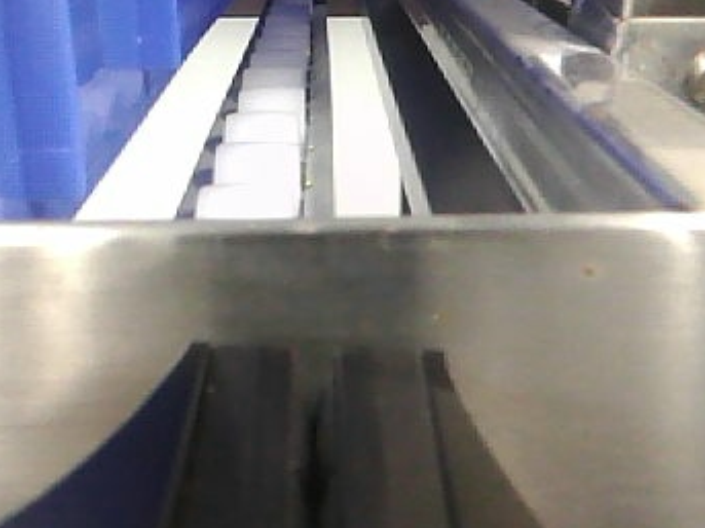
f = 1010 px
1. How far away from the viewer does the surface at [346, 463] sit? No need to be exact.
approx. 90 mm
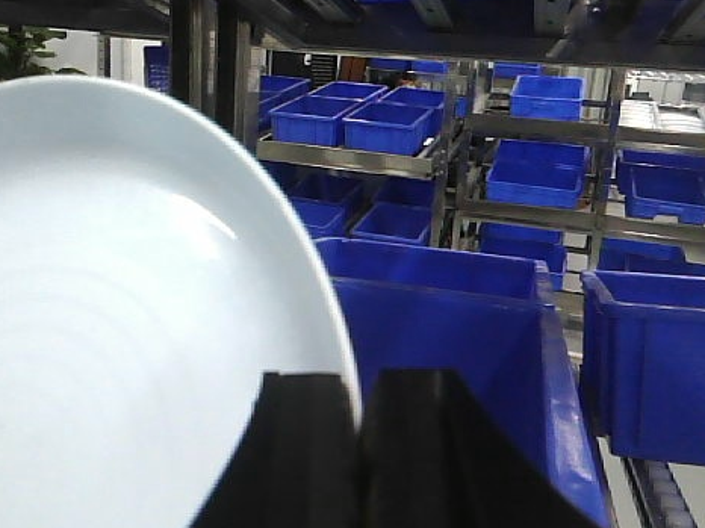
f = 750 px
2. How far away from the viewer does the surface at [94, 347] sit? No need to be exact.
approx. 186 mm
